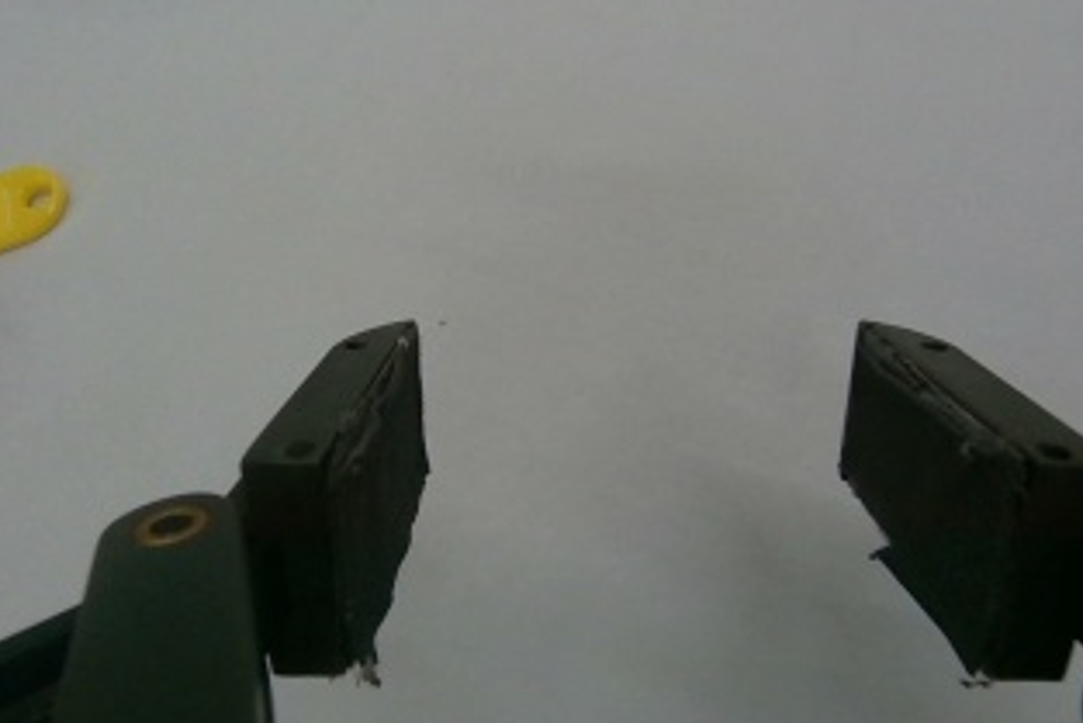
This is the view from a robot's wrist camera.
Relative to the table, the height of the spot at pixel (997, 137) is 0 cm.
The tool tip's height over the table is 3 cm.
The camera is 13 cm above the table.
